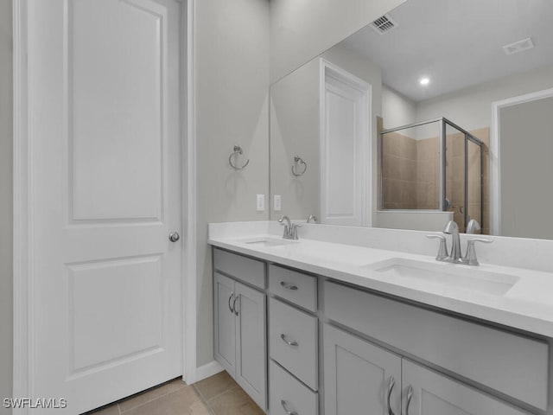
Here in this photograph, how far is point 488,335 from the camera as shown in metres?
0.61

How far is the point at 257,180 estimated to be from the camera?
1.99m

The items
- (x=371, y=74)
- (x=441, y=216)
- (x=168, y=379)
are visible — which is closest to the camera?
(x=441, y=216)

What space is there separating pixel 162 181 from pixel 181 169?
0.48ft

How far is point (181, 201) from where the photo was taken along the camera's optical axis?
171 cm

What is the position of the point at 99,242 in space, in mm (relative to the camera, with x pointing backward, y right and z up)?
(-1449, -937, -186)

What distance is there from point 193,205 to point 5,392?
1178 millimetres

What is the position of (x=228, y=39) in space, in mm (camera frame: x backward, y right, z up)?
(-1837, -322, 1129)

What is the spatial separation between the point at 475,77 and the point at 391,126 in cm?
36

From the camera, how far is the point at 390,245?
1.33 meters

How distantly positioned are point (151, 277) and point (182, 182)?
59cm

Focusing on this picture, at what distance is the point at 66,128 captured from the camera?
1.36 m

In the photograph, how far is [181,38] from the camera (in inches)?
66.9

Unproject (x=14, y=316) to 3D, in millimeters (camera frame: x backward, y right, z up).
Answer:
(-1227, -1177, -490)

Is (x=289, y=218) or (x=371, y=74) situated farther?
(x=289, y=218)

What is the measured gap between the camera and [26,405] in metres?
1.26

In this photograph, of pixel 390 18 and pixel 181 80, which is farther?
pixel 181 80

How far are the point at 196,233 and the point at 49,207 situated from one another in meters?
0.72

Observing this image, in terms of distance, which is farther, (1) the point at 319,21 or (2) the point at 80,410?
(1) the point at 319,21

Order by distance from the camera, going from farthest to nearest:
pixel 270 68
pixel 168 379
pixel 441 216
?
pixel 270 68, pixel 168 379, pixel 441 216

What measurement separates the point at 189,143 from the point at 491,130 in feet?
4.86

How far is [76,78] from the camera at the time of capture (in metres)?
1.38

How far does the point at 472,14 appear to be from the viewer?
107cm
